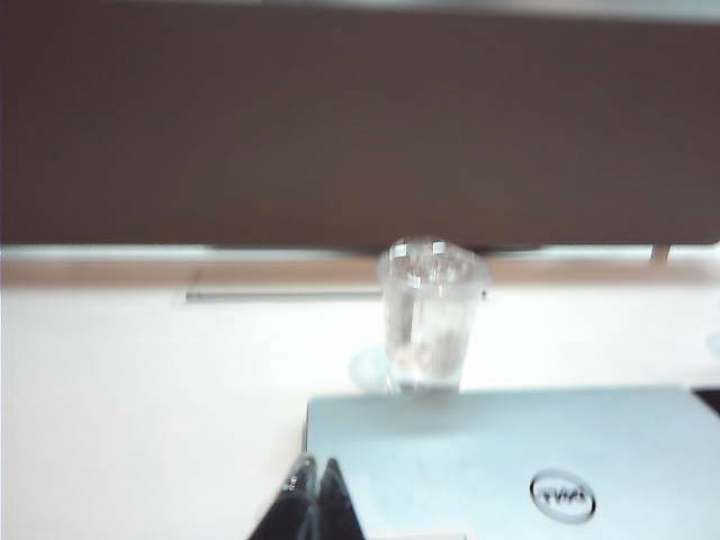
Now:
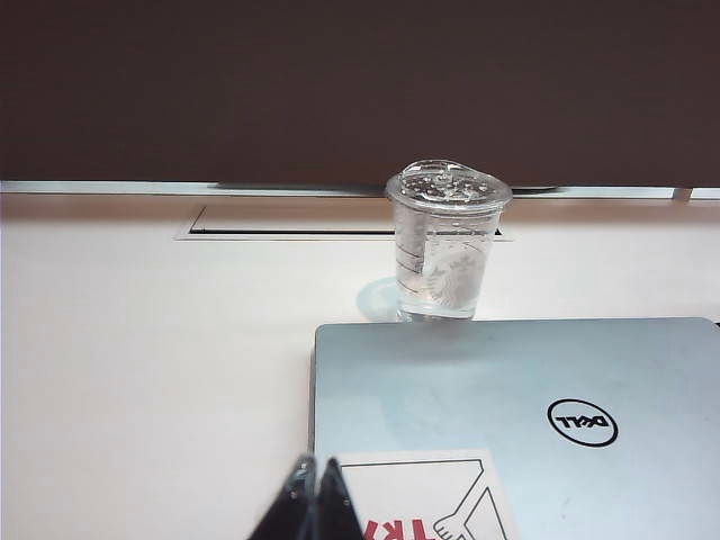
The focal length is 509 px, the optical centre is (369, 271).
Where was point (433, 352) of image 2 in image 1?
[421, 425]
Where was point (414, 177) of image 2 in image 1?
[401, 257]
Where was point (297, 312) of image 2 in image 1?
[290, 381]
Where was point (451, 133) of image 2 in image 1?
[437, 199]
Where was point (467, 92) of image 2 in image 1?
[451, 163]
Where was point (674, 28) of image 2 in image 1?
[643, 104]
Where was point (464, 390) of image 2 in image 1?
[450, 465]
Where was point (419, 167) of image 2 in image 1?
[405, 245]
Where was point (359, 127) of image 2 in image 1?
[350, 194]
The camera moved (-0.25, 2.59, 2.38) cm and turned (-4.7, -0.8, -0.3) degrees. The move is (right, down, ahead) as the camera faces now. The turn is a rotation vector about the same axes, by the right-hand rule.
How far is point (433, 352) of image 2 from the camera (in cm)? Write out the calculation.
Match in image 1: (421, 425)
Lens distortion: small
Without the rotation = (421, 425) rotated by (4.7, 0.8, 0.3) degrees = (426, 381)
Shift in y = 381 - 352 = 29 px
Pixels from centre = 381 - 271 = 110 px
Depth = (focal length * move down - pixels from centre * move ahead) / shift = (509 * 2.59 - 110 * 2.38) / 29 = (1318.31 - 261.8) / 29 = 1056.51 / 29 = 36.4 cm
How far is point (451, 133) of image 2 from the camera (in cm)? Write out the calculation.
Match in image 1: (437, 199)
Lens distortion: small
Without the rotation = (437, 199) rotated by (4.7, 0.8, 0.3) degrees = (446, 156)
Shift in y = 156 - 133 = 23 px
Pixels from centre = 156 - 271 = -115 px
Depth = (focal length * move down - pixels from centre * move ahead) / shift = (509 * 2.59 - (-115) * 2.38) / 23 = (1318.31 - (-273.7)) / 23 = 1592.01 / 23 = 69.2 cm
